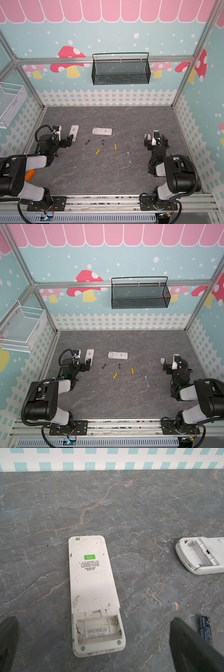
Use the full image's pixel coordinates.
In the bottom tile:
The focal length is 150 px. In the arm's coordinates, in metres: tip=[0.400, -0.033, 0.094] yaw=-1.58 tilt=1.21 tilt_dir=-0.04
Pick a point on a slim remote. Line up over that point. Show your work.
Slim remote: at (91, 587)
Where the gripper would land: (84, 650)
Gap right in the image ≈ 0.006 m
Gap up in the image ≈ 0.058 m
Image right, in the arm's axes = (cos(yaw), sin(yaw)) = (cos(-1.58), sin(-1.58)) = (-0.009, -1.000)
Image up, in the arm's axes = (-sin(yaw), cos(yaw)) = (1.000, -0.009)
Move = gap right * image right + gap up * image up = 0.006 * (-0.009, -1.000) + 0.058 * (1.000, -0.009) = (0.058, -0.007) m
Target = tip + move = (0.400, -0.033) + (0.058, -0.007) = (0.458, -0.040) m
Distance to move = sqrt(0.058^2 + (-0.007)^2) = 0.058 m
Lined up to begin with (within 0.02 m)? 0.058 >= 0.02, so no
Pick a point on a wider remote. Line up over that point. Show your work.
Wider remote: at (223, 554)
Where the gripper would land: (84, 650)
Gap right in the image ≈ 0.212 m
Gap up in the image ≈ 0.117 m
Image right, in the arm's axes = (cos(yaw), sin(yaw)) = (cos(-1.58), sin(-1.58)) = (-0.009, -1.000)
Image up, in the arm's axes = (-sin(yaw), cos(yaw)) = (1.000, -0.009)
Move = gap right * image right + gap up * image up = 0.212 * (-0.009, -1.000) + 0.117 * (1.000, -0.009) = (0.115, -0.213) m
Target = tip + move = (0.400, -0.033) + (0.115, -0.213) = (0.515, -0.246) m
Distance to move = sqrt(0.115^2 + (-0.213)^2) = 0.242 m
Lined up to begin with (within 0.02 m)? 0.242 >= 0.02, so no
